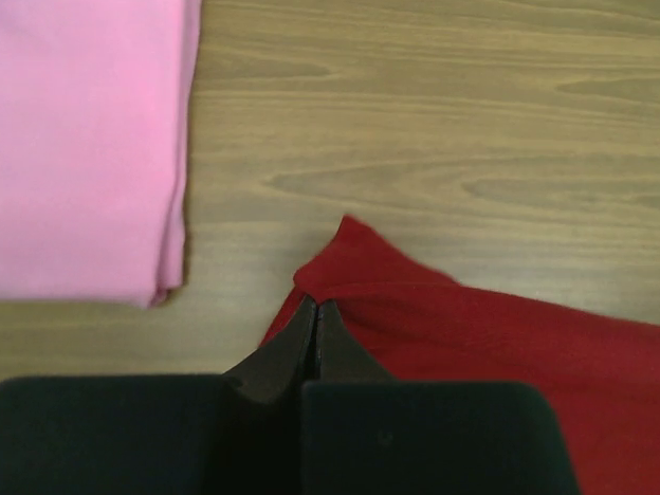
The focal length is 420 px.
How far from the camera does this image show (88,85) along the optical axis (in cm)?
22.7

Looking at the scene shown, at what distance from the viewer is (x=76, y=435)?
3.1 centimetres

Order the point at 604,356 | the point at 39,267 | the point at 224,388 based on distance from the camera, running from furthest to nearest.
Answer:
the point at 604,356 > the point at 39,267 > the point at 224,388

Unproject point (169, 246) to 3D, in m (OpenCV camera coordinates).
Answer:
(-0.089, 0.000, 0.229)

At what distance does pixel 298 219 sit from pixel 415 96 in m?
0.11

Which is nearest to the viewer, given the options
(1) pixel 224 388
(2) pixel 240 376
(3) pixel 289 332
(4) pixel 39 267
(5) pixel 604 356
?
(1) pixel 224 388

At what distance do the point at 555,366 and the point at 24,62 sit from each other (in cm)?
34.5

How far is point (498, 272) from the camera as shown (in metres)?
0.25

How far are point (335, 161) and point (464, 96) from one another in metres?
0.09

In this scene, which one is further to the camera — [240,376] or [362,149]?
[362,149]

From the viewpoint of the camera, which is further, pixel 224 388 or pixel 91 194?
pixel 91 194

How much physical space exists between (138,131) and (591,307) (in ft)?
0.95

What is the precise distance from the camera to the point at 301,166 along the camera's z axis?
0.25m

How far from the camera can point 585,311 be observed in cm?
24.5

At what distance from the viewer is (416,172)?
255 millimetres

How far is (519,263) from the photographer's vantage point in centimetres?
25.4

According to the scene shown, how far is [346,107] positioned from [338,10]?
63mm

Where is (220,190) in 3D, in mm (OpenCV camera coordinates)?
(-66, -34, 249)

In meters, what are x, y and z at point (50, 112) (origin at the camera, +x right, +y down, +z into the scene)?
(-0.151, -0.073, 0.224)

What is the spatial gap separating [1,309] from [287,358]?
0.23 meters

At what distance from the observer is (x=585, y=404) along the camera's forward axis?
0.25m

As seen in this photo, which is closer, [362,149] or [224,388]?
[224,388]

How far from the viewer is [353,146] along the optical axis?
0.836 feet
